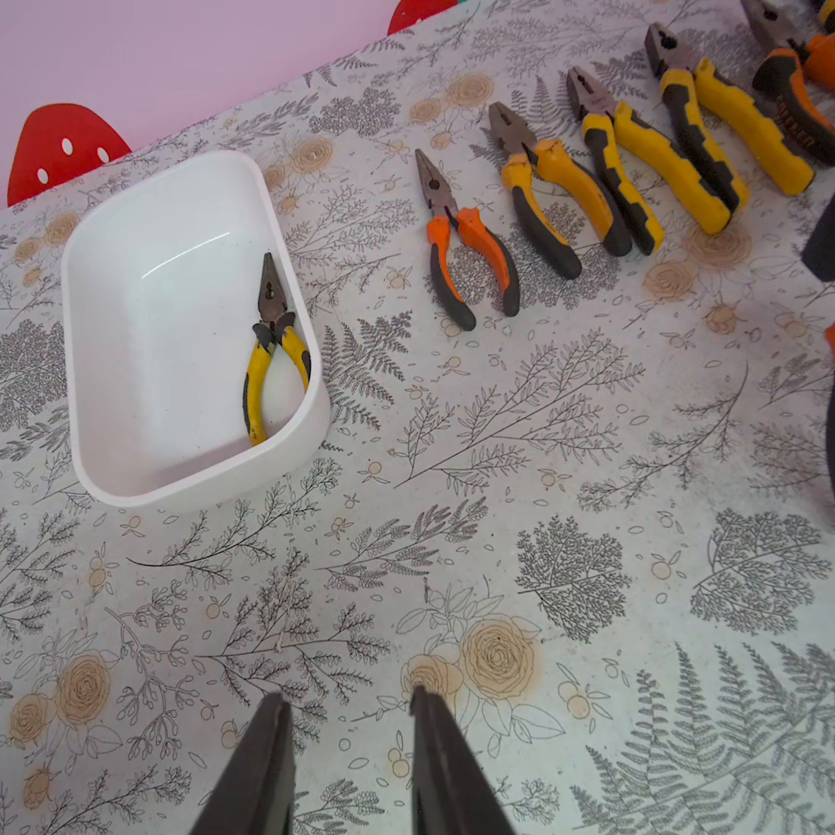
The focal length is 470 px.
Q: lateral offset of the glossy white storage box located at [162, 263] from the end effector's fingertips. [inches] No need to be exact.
left 6 inches
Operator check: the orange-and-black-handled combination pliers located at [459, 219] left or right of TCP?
right
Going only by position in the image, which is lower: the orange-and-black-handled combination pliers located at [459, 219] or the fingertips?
the fingertips
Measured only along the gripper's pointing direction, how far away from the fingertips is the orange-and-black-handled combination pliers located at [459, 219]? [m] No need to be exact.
0.30 metres
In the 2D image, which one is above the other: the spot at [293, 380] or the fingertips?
the spot at [293, 380]
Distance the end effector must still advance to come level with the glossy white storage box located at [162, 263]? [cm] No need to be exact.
34 centimetres
